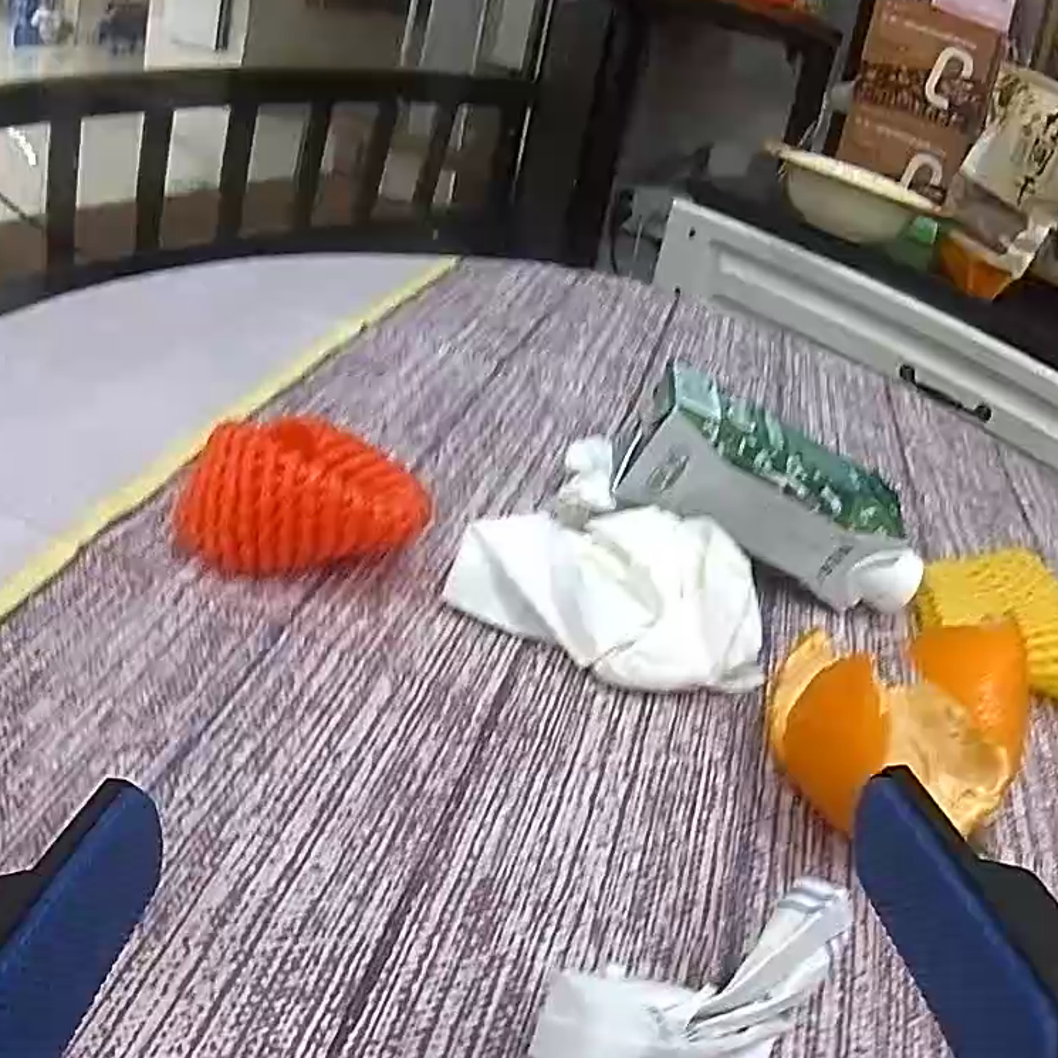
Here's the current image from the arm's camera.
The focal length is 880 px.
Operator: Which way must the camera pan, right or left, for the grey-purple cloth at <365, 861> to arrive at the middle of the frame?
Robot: left
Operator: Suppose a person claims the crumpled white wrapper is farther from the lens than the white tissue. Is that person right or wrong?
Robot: wrong
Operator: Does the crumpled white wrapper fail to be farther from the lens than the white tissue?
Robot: yes
